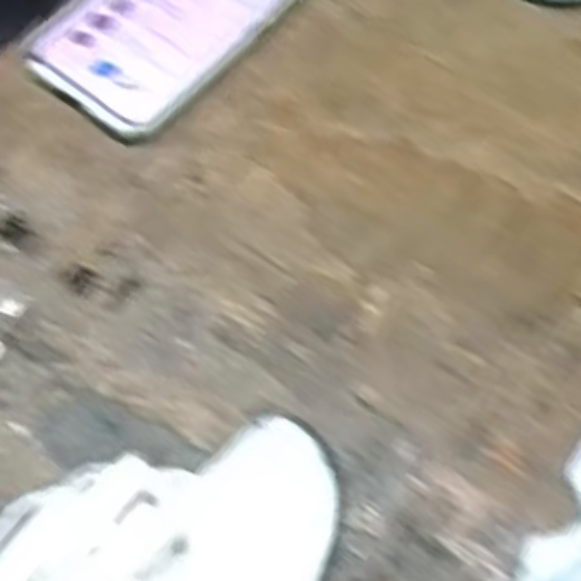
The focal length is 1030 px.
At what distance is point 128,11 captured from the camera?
0.511 metres

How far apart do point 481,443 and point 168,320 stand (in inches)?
5.46

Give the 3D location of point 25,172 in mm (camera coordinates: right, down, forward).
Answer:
(-123, -55, 473)

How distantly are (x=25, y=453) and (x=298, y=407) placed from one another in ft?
0.365

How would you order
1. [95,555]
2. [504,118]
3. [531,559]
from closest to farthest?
[95,555] → [531,559] → [504,118]

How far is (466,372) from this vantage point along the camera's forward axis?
0.442 metres

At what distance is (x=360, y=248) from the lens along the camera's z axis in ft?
1.536

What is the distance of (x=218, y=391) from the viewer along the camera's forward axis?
43.2 centimetres

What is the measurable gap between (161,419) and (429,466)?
109mm

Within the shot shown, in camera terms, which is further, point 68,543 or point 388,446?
point 388,446

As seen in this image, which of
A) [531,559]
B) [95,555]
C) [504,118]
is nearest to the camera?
[95,555]

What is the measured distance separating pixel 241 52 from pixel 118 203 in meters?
0.105

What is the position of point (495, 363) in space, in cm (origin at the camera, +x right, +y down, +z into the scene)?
(8.6, 3.0, 44.4)

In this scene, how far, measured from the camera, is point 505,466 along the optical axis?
1.393 ft

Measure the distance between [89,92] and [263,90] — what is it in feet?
0.279

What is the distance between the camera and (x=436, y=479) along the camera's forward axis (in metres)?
0.420

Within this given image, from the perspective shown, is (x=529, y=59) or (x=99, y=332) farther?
(x=529, y=59)

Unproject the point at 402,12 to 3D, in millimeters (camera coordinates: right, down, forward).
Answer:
(58, -145, 534)

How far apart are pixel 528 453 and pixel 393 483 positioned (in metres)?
0.057

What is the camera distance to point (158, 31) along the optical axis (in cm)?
50.5

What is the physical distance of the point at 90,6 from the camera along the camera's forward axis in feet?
1.670

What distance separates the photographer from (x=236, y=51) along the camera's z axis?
508 millimetres
